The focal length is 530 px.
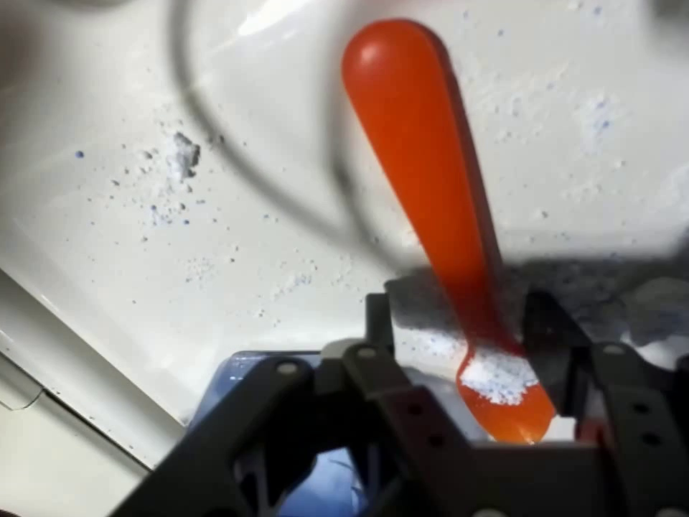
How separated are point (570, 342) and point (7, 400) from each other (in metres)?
0.238

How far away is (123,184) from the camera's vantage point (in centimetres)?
16.5

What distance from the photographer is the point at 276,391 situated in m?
0.110

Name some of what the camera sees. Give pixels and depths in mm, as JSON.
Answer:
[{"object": "orange plastic spoon", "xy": [415, 136], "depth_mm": 132}]

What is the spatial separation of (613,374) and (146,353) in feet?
0.590

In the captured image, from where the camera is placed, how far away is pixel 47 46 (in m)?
0.142

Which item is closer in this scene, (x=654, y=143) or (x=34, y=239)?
(x=654, y=143)

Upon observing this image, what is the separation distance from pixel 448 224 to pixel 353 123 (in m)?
0.039

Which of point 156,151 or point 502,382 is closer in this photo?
point 156,151

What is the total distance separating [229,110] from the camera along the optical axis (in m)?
0.142

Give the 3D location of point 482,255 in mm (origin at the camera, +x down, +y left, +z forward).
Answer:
(-1, -41, 155)

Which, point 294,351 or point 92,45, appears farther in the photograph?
point 294,351

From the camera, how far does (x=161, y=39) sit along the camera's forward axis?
5.25 inches

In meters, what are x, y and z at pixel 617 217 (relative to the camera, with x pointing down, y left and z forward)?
(-0.011, -0.075, 0.142)

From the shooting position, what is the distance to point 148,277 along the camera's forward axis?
192mm

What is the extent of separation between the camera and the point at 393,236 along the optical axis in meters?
0.160

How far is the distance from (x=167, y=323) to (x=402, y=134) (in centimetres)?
12.6

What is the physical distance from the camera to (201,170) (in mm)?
156
